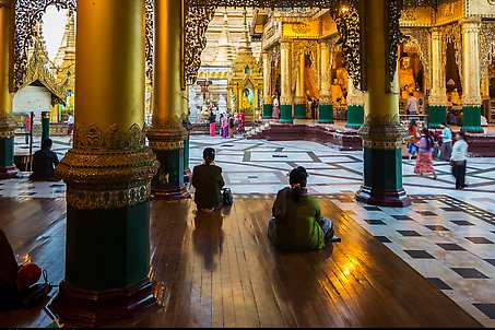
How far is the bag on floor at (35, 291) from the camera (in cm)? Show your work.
Edge pixels: (47, 277), (21, 304)
True size ≈ 24.2 cm
Size in the image = √((47 - 21)² + (304 - 277)²) = 37 px
Focal length ≈ 410 px
Distance from the camera = focal length · true size / size in the image = 410 · 24.2 / 37 = 268.2 cm
